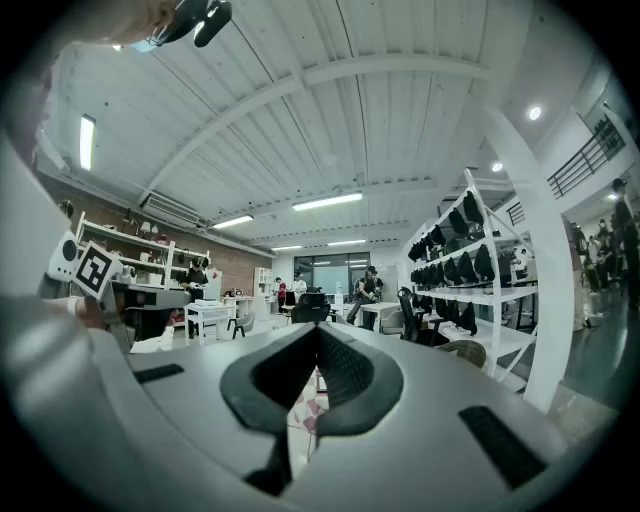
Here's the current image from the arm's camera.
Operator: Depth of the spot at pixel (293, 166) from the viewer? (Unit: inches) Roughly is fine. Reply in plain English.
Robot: The spot at pixel (293, 166) lies at roughly 82 in from the camera.
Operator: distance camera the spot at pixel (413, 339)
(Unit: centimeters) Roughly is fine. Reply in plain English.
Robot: Along the camera's viewing axis, the spot at pixel (413, 339) is 150 cm out.
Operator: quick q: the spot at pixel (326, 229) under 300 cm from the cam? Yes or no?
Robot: No.
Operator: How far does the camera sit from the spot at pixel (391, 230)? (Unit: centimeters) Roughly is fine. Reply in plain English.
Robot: Seen from the camera, the spot at pixel (391, 230) lies at a depth of 410 cm.
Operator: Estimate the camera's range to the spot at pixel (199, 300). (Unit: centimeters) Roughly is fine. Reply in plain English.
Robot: The spot at pixel (199, 300) appears at a camera distance of 213 cm.
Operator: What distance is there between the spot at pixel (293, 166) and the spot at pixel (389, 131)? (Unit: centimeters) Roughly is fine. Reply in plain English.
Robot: A straight line from the spot at pixel (293, 166) to the spot at pixel (389, 131) would be 140 cm long.
